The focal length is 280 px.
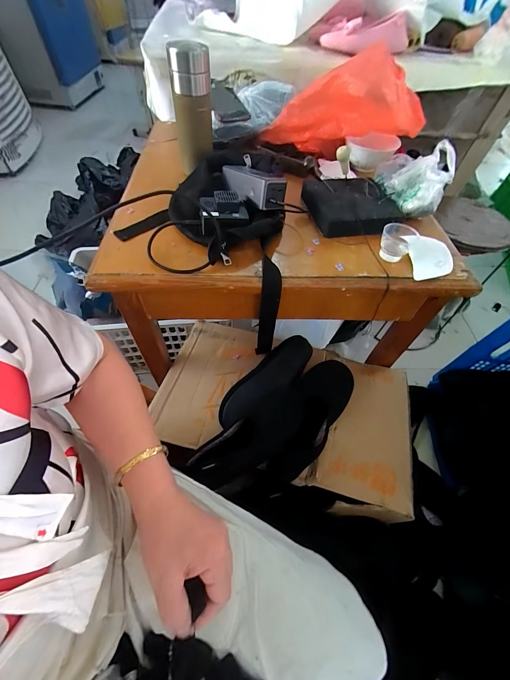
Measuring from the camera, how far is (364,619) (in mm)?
326

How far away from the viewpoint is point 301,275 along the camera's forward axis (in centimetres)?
44.2

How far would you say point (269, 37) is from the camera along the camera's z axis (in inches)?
33.25

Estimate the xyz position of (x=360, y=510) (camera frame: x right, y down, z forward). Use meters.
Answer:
(0.207, 0.334, 0.545)

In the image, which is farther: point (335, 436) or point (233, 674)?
point (335, 436)

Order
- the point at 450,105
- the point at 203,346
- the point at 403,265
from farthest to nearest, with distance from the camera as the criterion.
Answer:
the point at 450,105, the point at 203,346, the point at 403,265

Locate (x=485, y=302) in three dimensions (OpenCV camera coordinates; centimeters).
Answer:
(104.3, -16.8, 125.5)

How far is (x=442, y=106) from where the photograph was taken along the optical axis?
81.8 centimetres

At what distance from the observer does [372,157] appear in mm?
618

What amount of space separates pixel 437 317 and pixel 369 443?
31.42 inches

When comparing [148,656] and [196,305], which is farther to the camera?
[196,305]

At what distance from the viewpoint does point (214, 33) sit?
77.9 centimetres

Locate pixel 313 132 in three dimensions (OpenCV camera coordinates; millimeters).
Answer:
(129, -459, 616)

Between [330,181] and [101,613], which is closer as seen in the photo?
[101,613]

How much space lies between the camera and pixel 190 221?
0.468 metres

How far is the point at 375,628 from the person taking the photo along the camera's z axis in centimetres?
32.3

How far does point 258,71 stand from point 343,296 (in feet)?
2.147

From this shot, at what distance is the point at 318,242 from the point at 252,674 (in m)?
0.572

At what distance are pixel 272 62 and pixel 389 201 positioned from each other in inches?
20.55

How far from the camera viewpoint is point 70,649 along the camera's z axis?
0.844ft

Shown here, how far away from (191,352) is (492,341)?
77.4 cm

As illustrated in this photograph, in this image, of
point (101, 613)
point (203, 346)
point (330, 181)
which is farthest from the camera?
point (203, 346)

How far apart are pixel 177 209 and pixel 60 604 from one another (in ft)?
1.707
